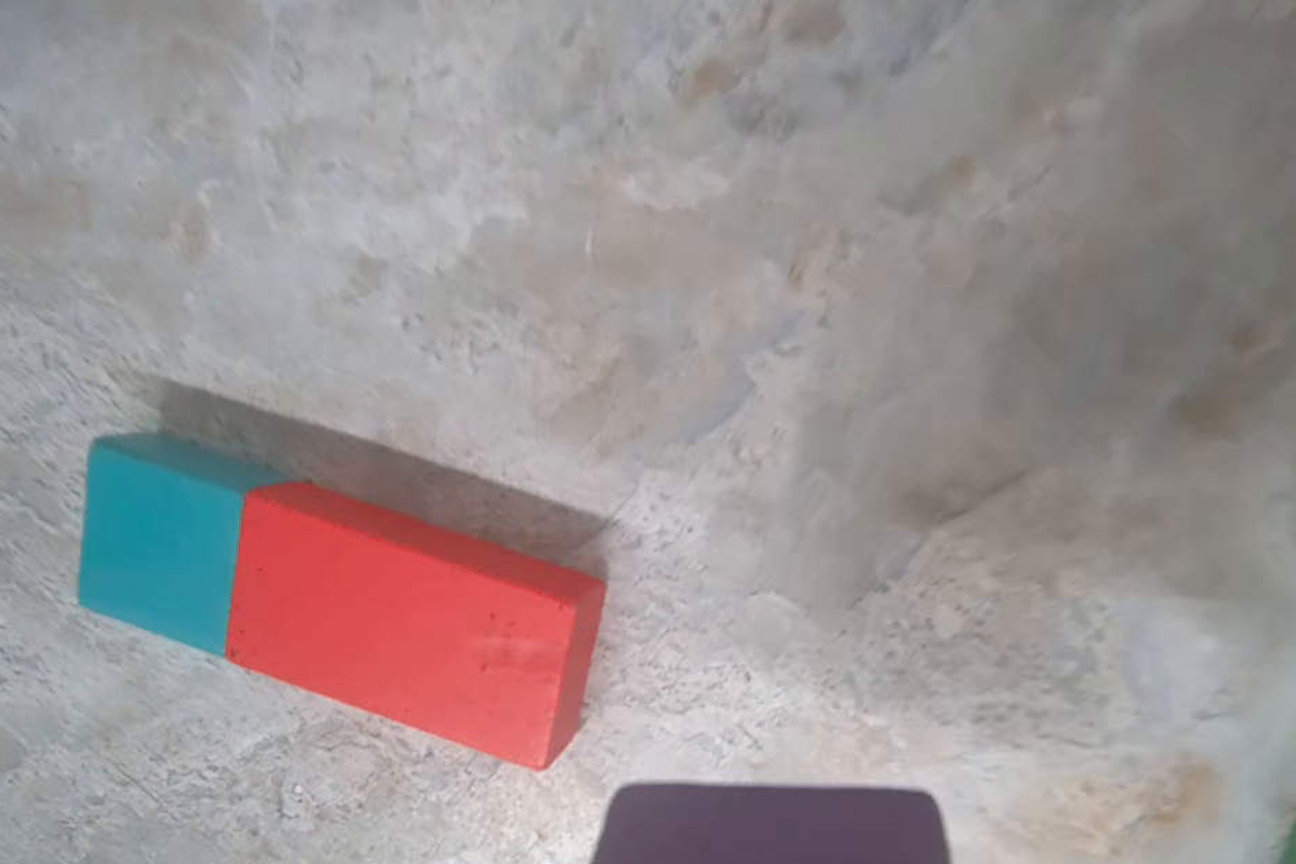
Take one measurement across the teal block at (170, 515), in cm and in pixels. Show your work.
Actual span: about 3.2 cm
Edges: (133, 624), (194, 445)
Span in the image = sqrt((194 - 133)^2 + (624 - 445)^2) = 189 px
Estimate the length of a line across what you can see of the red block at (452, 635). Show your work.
Actual span: about 6.4 cm
Edges: (237, 565), (585, 679)
Span in the image = sqrt((585 - 237)^2 + (679 - 565)^2) = 366 px
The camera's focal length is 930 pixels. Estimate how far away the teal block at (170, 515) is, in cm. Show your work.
Depth = focal length * actual span / span in the image = 930 * 3.2 / 189 = 15.7 cm
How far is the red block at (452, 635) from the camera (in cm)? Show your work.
Depth = focal length * actual span / span in the image = 930 * 6.4 / 366 = 16.3 cm
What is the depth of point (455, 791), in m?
0.181
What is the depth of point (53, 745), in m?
0.199
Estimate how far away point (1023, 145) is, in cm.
14.3
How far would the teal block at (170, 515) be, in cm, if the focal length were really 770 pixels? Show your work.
Depth = focal length * actual span / span in the image = 770 * 3.2 / 189 = 13.0 cm
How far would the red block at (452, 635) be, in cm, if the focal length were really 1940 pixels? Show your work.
Depth = focal length * actual span / span in the image = 1940 * 6.4 / 366 = 33.9 cm
